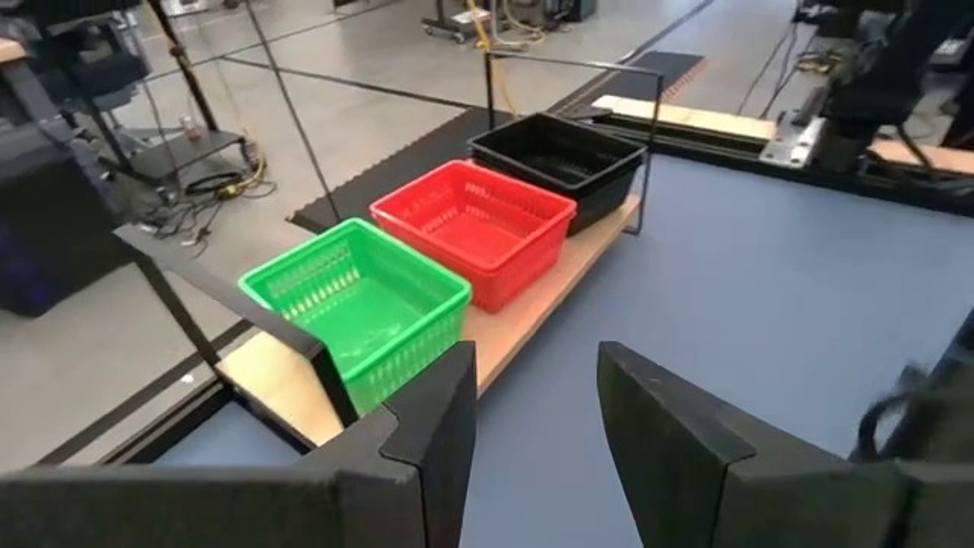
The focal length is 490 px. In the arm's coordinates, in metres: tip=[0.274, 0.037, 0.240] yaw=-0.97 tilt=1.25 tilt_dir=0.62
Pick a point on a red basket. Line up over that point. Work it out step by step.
Red basket: pixel (481, 221)
Spot straight below the gripper: below the picture
Gap right in the picture ≈ -0.030 m
Gap up in the picture ≈ 0.353 m
Picture right, in the arm's axes = (cos(yaw), sin(yaw)) = (cos(-0.97), sin(-0.97)) = (0.565, -0.825)
Picture up, in the arm's axes = (-sin(yaw), cos(yaw)) = (0.825, 0.565)
Move = gap right × picture right + gap up × picture up = -0.030 × (0.565, -0.825) + 0.353 × (0.825, 0.565) = (0.274, 0.224) m
New position = tip + move = (0.274, 0.037) + (0.274, 0.224) = (0.548, 0.261) m
Distance to move = √(0.274² + 0.224²) = 0.354 m
Already lined up (within 0.02 m)? 0.354 ≥ 0.02, so no
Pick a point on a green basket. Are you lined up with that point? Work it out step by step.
Green basket: pixel (353, 286)
Spot straight below the gripper: below the picture
Gap right in the picture ≈ -0.141 m
Gap up in the picture ≈ 0.260 m
Picture right, in the arm's axes = (cos(yaw), sin(yaw)) = (cos(-0.97), sin(-0.97)) = (0.565, -0.825)
Picture up, in the arm's axes = (-sin(yaw), cos(yaw)) = (0.825, 0.565)
Move = gap right × picture right + gap up × picture up = -0.141 × (0.565, -0.825) + 0.260 × (0.825, 0.565) = (0.135, 0.263) m
New position = tip + move = (0.274, 0.037) + (0.135, 0.263) = (0.409, 0.300) m
Distance to move = √(0.135² + 0.263²) = 0.296 m
Lined up (within 0.02 m)? 0.296 ≥ 0.02, so no
